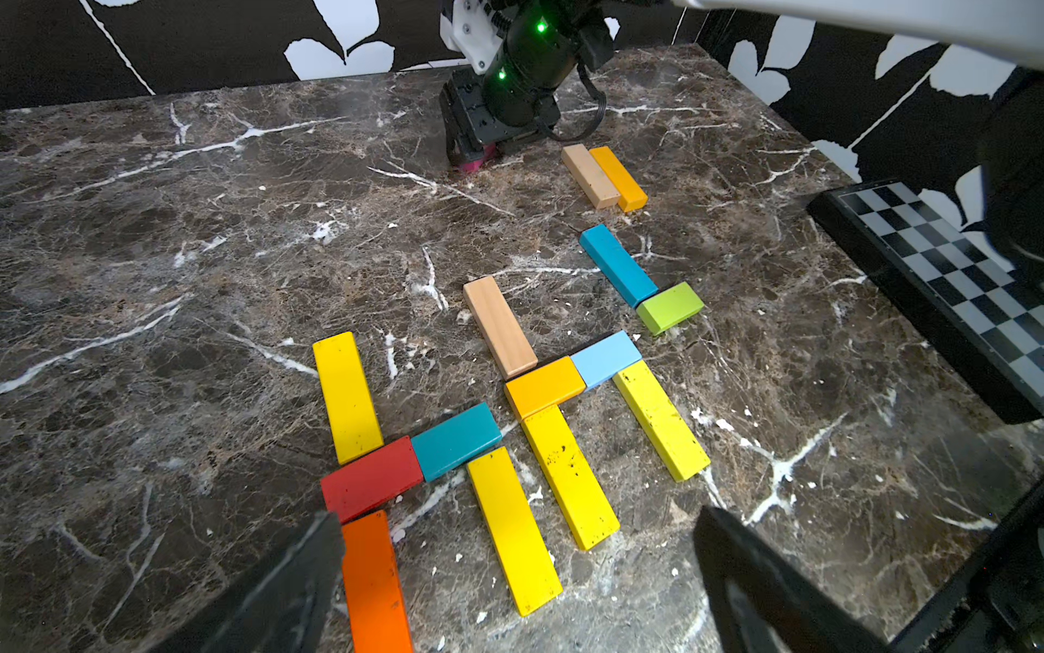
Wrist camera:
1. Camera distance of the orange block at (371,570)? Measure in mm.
Roughly 219 mm.
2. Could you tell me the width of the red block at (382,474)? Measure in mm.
Roughly 31 mm.
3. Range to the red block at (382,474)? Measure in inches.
Roughly 9.6 in.
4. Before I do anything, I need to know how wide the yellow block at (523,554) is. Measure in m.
Roughly 0.029 m.
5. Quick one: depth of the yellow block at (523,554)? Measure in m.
Roughly 0.234 m.
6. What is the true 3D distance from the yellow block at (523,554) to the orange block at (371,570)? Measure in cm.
Roughly 9.3 cm.
